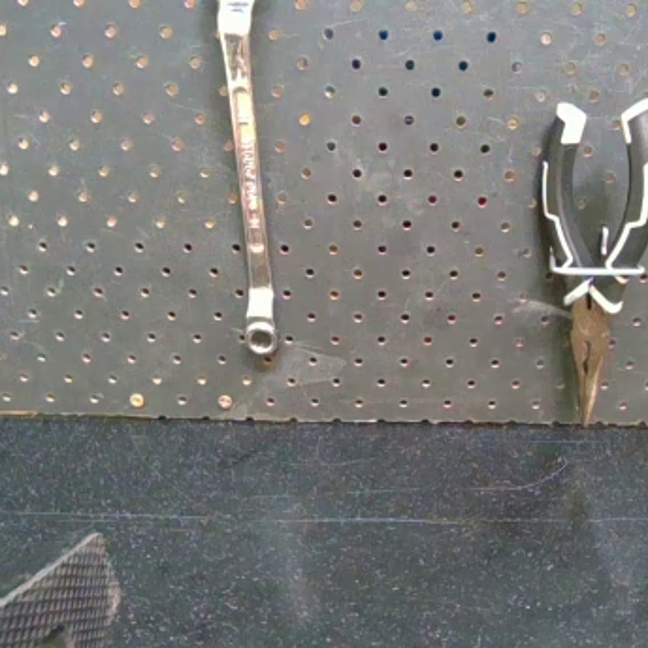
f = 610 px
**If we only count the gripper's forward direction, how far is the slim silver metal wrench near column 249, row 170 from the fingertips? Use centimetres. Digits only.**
23.7

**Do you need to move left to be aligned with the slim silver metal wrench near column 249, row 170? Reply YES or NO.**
YES

